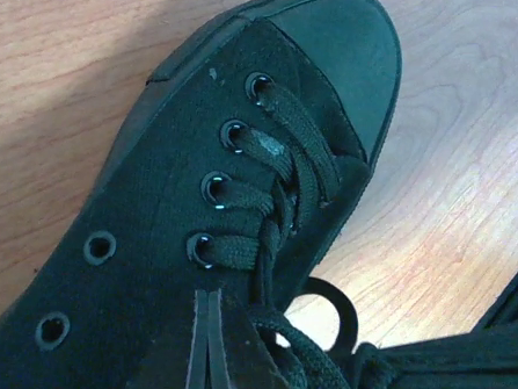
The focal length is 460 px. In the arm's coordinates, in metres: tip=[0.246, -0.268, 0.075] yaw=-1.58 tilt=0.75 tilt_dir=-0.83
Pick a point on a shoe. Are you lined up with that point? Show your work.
Shoe: at (239, 166)
Spot straight below the gripper: (98, 270)
Gap right in the image ≈ 0.022 m
Gap up in the image ≈ 0.033 m
Image right, in the arm's axes = (cos(yaw), sin(yaw)) = (cos(-1.58), sin(-1.58)) = (-0.009, -1.000)
Image up, in the arm's axes = (-sin(yaw), cos(yaw)) = (1.000, -0.009)
Move = gap right · image right + gap up · image up = 0.022 · (-0.009, -1.000) + 0.033 · (1.000, -0.009) = (0.033, -0.022) m
Target = tip + move = (0.246, -0.268) + (0.033, -0.022) = (0.279, -0.290) m
Length of the move = √(0.033² + (-0.022)²) = 0.040 m
Lined up (within 0.02 m)? 0.040 ≥ 0.02, so no
